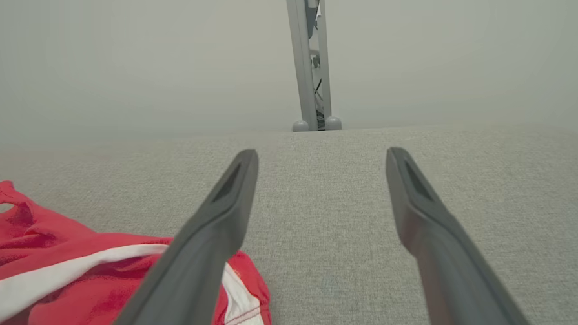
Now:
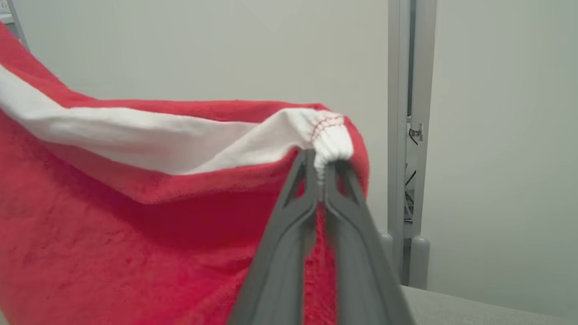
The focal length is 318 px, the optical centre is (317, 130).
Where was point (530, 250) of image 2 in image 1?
[418, 103]
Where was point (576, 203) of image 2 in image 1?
[447, 52]
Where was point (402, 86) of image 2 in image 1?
out of view
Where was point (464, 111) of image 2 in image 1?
out of view
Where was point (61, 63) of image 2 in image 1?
out of view
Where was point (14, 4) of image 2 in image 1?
out of view
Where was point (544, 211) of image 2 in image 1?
[424, 65]
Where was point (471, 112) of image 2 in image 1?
out of view
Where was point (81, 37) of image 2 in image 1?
out of view
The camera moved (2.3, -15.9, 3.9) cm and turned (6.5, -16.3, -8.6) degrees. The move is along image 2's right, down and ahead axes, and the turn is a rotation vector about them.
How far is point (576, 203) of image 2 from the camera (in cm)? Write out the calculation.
In image 1: (447, 52)
Lens distortion: too large to triangulate
Depth by eye ≈ 52.3 cm
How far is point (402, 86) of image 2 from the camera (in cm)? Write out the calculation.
In image 1: out of view, so can't triangulate
Depth by eye ≈ 56.7 cm
